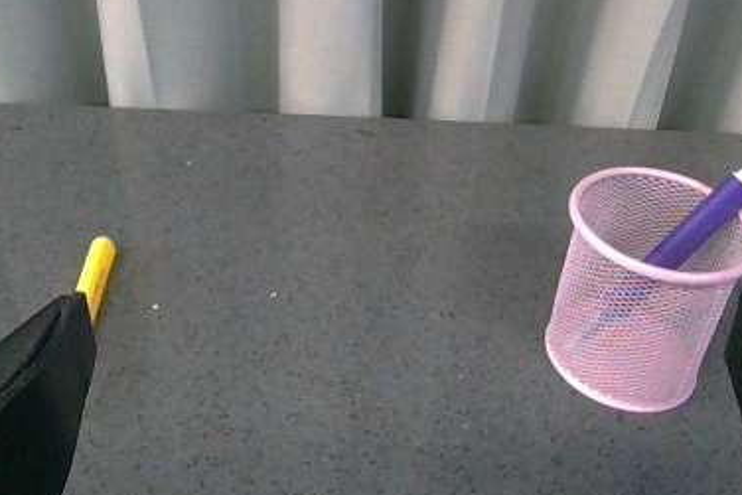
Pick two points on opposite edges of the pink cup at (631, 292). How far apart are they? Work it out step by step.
Actual size ≈ 12.4 cm
Opposite edges: (582, 391), (687, 181)
Apparent size = √((687 - 582)² + (391 - 181)²) = 235 px
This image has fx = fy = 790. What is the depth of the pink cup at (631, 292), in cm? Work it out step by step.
Distance = focal length × actual size / apparent size = 790 × 12.4 / 235 = 41.7 cm
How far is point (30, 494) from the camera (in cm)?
8.3
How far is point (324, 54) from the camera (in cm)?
64.0
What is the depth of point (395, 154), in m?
0.629
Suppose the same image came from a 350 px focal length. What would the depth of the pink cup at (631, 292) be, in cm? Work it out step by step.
Distance = focal length × actual size / apparent size = 350 × 12.4 / 235 = 18.5 cm
